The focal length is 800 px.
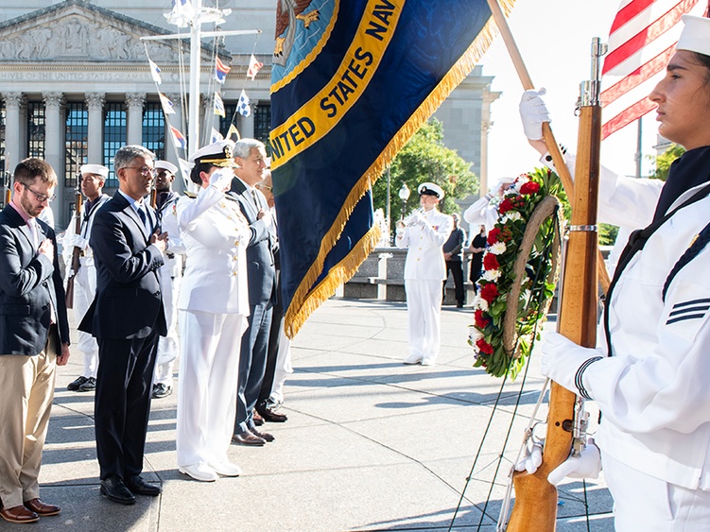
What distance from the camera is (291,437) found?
6.67 metres

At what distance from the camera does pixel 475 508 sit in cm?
502

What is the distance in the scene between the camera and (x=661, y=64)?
168 inches

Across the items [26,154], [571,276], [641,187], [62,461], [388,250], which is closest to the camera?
[571,276]

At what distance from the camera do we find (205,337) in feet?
18.5

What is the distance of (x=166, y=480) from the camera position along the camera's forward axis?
215 inches

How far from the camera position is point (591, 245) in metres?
2.54

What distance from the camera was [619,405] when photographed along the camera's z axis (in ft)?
6.93

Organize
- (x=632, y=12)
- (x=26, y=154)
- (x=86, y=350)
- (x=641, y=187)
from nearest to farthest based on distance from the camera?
(x=641, y=187) → (x=632, y=12) → (x=86, y=350) → (x=26, y=154)

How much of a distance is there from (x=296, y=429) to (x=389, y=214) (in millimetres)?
44843

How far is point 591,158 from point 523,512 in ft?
3.88

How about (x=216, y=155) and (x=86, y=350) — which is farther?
(x=86, y=350)

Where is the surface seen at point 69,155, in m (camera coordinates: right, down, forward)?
(-21.12, -8.18, 58.40)

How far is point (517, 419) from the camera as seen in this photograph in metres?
7.50

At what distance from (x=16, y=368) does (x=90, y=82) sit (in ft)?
182

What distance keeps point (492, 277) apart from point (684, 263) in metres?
1.39

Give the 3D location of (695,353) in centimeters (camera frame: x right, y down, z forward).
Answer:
(81, 21, 194)

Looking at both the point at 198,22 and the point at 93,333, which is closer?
the point at 93,333

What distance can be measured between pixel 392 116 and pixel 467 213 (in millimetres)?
4400

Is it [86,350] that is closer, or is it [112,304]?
[112,304]

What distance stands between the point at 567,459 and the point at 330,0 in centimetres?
239

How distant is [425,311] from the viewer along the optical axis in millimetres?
10884

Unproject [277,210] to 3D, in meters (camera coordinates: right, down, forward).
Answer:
(-0.39, -0.28, 4.01)
